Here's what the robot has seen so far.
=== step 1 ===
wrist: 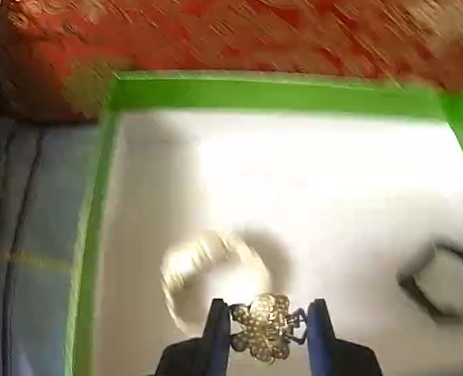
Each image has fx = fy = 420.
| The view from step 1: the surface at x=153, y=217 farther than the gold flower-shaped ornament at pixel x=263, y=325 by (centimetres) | 17.1 |
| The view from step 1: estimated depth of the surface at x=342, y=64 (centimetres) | 26.8 |
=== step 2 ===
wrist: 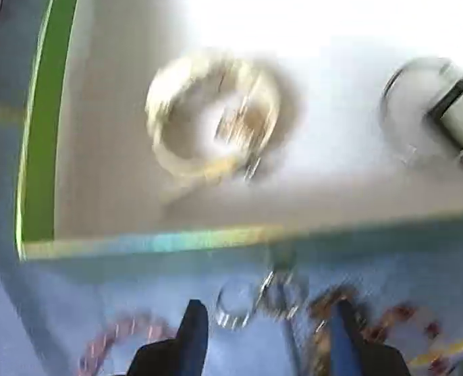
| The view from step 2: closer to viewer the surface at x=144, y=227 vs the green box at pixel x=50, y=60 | green box at pixel x=50, y=60 |
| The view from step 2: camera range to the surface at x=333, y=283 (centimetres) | 20.3 |
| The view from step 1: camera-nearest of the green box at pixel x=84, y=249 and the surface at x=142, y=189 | green box at pixel x=84, y=249 |
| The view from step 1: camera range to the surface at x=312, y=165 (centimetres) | 32.5 |
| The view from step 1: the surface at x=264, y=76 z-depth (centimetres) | 27.9 |
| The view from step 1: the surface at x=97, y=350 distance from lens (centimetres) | 21.0 |
